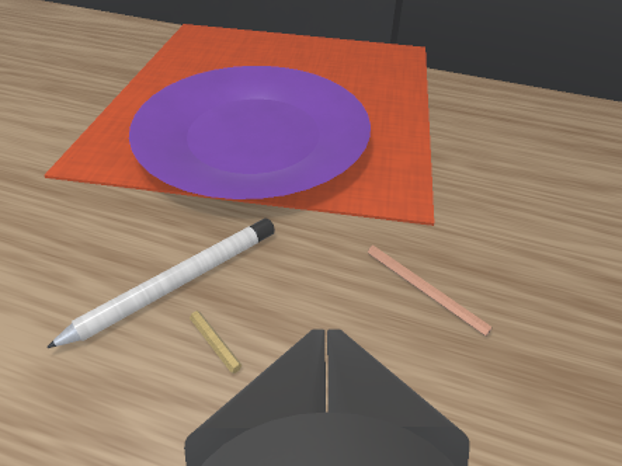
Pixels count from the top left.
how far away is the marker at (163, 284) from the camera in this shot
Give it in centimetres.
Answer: 26.1 cm
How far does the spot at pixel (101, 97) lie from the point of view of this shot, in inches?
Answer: 16.2 in
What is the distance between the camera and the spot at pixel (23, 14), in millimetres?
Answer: 533 mm
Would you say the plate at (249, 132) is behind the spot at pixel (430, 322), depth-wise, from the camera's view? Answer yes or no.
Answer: yes
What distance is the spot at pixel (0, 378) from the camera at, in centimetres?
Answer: 23.4 cm
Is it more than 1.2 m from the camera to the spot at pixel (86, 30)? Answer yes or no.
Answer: no
